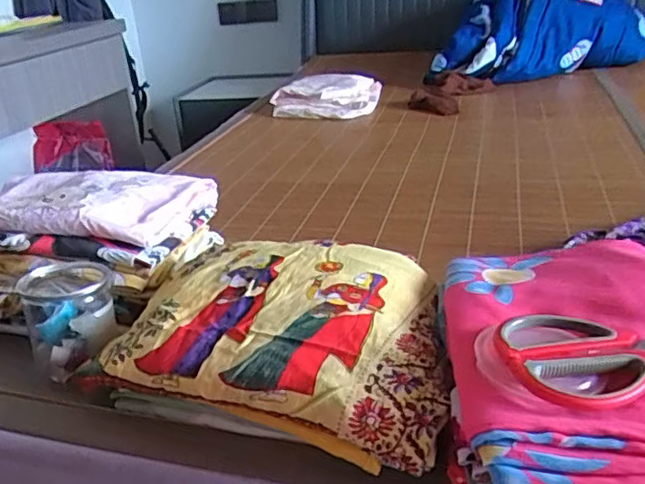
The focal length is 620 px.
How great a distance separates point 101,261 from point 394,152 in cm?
75.9

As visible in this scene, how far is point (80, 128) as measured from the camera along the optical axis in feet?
7.011

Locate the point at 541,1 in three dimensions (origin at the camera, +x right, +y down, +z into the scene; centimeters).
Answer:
(61.8, -68.3, 184.8)

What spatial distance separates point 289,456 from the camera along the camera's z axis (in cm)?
48.4

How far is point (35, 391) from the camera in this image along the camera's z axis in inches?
22.51

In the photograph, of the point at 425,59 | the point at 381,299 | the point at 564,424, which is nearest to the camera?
the point at 564,424

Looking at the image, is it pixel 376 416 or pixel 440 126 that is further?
pixel 440 126

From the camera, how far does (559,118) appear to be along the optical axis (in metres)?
1.432

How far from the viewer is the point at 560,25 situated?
184.5 cm

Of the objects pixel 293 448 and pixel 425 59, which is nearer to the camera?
pixel 293 448

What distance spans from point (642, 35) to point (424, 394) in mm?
1901

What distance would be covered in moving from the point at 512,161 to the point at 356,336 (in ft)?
2.301

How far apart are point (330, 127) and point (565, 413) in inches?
47.68

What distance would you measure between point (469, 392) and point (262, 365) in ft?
0.496

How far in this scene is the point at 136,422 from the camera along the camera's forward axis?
532mm

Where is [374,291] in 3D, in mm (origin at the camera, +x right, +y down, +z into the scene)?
(45, 44, 548)

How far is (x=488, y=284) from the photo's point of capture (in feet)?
1.807

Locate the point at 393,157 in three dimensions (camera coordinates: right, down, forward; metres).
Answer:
(0.137, -0.164, 1.231)

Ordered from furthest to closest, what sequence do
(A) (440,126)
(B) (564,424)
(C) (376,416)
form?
(A) (440,126) → (C) (376,416) → (B) (564,424)

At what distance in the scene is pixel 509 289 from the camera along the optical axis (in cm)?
53.0

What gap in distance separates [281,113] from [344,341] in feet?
4.082

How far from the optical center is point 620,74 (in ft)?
5.942

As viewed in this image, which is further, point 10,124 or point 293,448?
point 10,124
